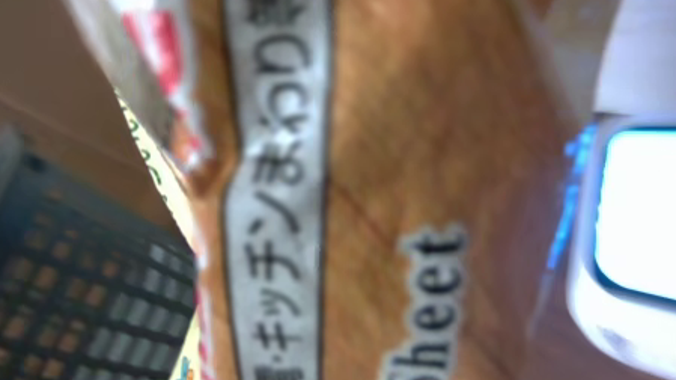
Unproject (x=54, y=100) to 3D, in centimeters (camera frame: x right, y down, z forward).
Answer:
(-37.6, -11.9, 61.9)

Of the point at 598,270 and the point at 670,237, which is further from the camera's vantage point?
the point at 598,270

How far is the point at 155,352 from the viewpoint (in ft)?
1.567

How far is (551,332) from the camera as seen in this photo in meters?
0.321

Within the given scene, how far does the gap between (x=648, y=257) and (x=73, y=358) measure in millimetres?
439

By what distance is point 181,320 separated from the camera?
489 mm

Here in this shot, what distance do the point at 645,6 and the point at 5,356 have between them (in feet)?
1.649

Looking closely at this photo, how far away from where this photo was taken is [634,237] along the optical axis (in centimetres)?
24.3

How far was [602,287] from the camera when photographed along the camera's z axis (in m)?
0.250

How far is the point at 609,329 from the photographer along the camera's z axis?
26.8 centimetres

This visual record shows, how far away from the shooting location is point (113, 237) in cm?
43.7

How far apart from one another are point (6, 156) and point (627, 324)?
434 millimetres

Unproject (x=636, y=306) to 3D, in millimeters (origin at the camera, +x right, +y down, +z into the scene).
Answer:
(140, 55, 241)

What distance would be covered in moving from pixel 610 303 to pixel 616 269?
17 mm

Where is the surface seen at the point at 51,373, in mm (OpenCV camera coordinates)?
(-248, 158, 415)

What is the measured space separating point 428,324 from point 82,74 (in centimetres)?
70.0

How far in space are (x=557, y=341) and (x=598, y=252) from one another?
0.291ft

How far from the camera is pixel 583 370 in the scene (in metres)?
0.301

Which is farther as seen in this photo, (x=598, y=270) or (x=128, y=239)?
(x=128, y=239)

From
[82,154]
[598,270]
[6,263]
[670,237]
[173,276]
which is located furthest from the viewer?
[82,154]

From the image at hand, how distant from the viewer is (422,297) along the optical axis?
0.065 metres

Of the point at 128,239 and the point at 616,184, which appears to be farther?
the point at 128,239

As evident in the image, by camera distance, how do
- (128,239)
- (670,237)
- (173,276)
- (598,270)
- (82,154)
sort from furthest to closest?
1. (82,154)
2. (173,276)
3. (128,239)
4. (598,270)
5. (670,237)
